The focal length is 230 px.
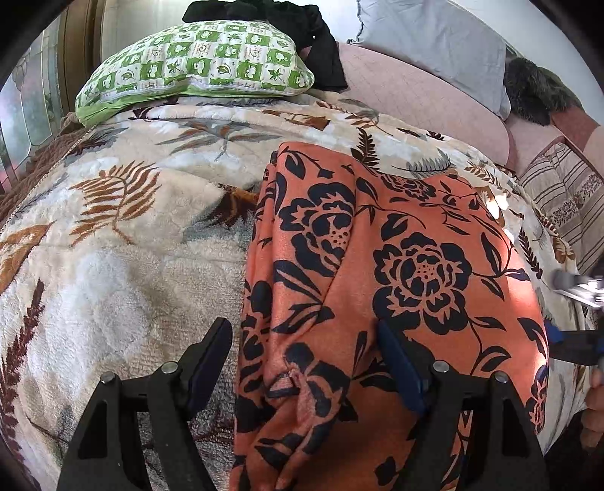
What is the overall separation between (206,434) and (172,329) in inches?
2.45

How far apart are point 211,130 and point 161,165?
4.41 inches

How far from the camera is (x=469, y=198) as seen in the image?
188mm

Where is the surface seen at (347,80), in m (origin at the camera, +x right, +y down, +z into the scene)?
(0.112, -0.428, 0.423)

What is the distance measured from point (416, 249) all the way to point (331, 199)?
62 millimetres

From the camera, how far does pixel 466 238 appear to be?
14.4 centimetres

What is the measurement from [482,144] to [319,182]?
2.323 feet

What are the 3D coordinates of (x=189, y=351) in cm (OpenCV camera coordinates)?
(-4.5, 3.7, 8.0)

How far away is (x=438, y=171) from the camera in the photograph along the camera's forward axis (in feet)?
1.175

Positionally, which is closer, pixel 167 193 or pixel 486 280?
pixel 486 280

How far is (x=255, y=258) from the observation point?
0.391ft

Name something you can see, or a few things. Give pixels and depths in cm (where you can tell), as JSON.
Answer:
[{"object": "grey pillow", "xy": [434, 42]}, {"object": "pink bolster", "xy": [415, 98], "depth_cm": 43.7}, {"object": "leaf-patterned blanket", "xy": [113, 245], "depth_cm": 12.5}, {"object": "green checked pillow", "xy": [196, 67]}, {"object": "striped cushion", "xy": [566, 199]}, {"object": "black garment", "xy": [287, 22]}]

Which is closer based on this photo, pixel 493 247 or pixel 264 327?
pixel 264 327

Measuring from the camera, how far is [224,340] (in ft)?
0.317

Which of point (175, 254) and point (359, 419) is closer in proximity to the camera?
point (359, 419)

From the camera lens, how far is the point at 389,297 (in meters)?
0.114

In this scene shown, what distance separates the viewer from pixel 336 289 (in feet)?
0.342

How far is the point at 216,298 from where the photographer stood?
13.5 cm
